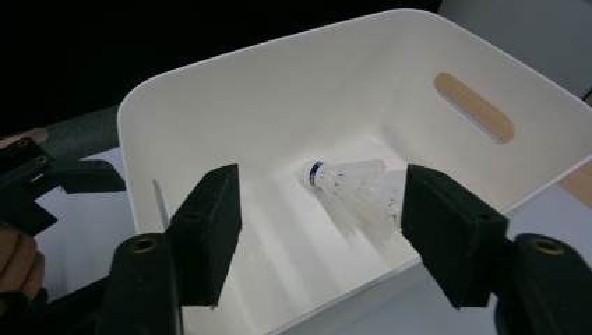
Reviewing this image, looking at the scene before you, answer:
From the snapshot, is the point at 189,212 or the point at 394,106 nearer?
the point at 189,212

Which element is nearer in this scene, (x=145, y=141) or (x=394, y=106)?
(x=145, y=141)

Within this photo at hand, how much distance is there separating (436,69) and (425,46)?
0.073 ft

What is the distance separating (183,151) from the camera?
249 mm

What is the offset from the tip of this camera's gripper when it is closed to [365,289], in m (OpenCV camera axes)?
(0.019, 0.042, 0.008)

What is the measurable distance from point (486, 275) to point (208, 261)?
2.65 inches

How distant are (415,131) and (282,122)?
5.54 inches

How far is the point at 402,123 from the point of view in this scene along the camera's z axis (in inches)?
12.95

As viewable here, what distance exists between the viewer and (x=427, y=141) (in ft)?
1.009

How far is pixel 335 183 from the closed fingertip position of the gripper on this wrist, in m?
0.175

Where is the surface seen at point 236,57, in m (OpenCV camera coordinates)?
(-0.043, -0.080, 0.221)

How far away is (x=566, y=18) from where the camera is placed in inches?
42.05

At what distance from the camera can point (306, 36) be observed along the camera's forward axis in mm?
238

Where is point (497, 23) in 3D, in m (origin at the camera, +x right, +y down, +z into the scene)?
(0.845, -0.602, 1.257)

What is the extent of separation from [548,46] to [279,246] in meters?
1.407

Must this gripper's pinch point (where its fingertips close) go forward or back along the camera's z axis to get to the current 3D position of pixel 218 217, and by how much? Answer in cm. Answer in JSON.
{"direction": "back", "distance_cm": 3.0}

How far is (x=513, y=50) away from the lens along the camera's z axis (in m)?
1.254

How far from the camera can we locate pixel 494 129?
381 mm

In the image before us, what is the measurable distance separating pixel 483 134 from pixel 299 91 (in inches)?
6.34

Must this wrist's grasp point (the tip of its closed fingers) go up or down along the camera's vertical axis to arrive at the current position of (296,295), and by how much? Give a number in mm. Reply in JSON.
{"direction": "down", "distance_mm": 100}

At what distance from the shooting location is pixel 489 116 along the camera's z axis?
0.396 metres

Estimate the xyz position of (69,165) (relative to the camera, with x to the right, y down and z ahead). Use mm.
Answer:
(-137, -1, 183)

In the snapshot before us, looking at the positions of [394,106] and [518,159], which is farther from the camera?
[394,106]

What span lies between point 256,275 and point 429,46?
251 mm

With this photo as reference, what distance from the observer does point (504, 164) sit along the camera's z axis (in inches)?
9.54

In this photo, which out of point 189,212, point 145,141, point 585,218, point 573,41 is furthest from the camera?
point 573,41

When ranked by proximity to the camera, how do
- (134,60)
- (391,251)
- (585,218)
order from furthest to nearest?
(134,60) > (585,218) > (391,251)
